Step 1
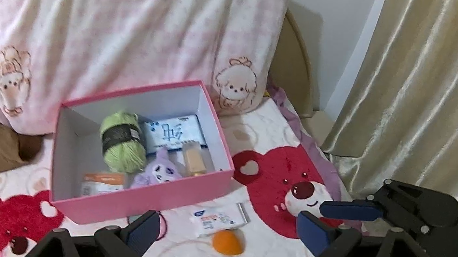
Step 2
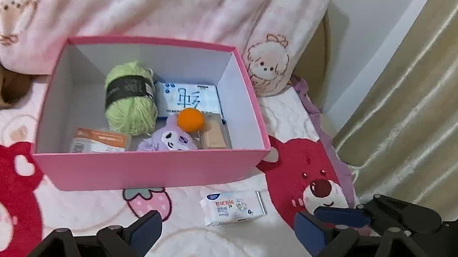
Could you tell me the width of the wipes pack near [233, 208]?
44 millimetres

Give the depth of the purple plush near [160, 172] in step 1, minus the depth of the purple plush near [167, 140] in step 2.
72 millimetres

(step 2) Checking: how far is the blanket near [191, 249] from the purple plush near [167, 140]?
152 millimetres

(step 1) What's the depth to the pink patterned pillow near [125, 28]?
350 millimetres

